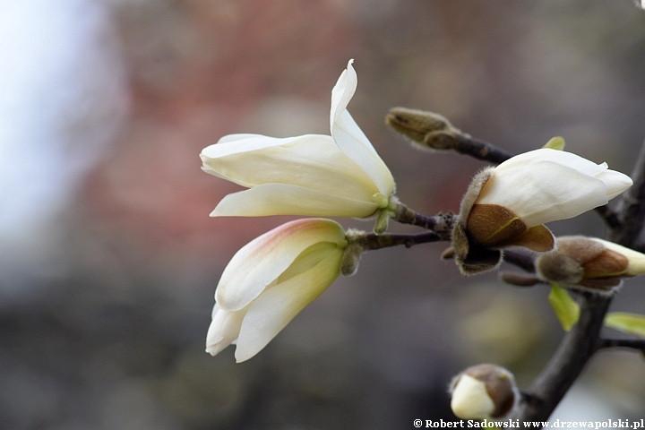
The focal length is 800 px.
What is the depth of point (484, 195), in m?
0.22
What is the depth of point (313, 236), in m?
0.24
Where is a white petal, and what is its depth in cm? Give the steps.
Location: (290, 165)
Edges: (202, 152), (376, 186)
Size in pixels = √((376 - 202)² + (186 - 152)²) = 177 px
Actual size ≈ 5.0 cm
Depth = focal length × actual size / size in pixels = 800 × 5.0 / 177 = 22.6 cm
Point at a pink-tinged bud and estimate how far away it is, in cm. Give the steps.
Location: (274, 283)
Edges: (206, 351), (335, 222)
Size in pixels = √((335 - 206)² + (351 - 222)²) = 182 px
Actual size ≈ 5.3 cm
Depth = focal length × actual size / size in pixels = 800 × 5.3 / 182 = 23.3 cm
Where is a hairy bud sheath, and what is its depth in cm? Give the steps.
Location: (424, 128)
Edges: (387, 115), (456, 141)
Size in pixels = √((456 - 387)² + (141 - 115)²) = 74 px
Actual size ≈ 2.6 cm
Depth = focal length × actual size / size in pixels = 800 × 2.6 / 74 = 28.1 cm
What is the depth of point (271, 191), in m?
0.22
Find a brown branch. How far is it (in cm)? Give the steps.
Location: (396, 240)
Edges: (357, 242), (444, 239)
Size in pixels = √((444 - 357)² + (242 - 239)²) = 87 px
Actual size ≈ 2.6 cm
Depth = focal length × actual size / size in pixels = 800 × 2.6 / 87 = 23.9 cm
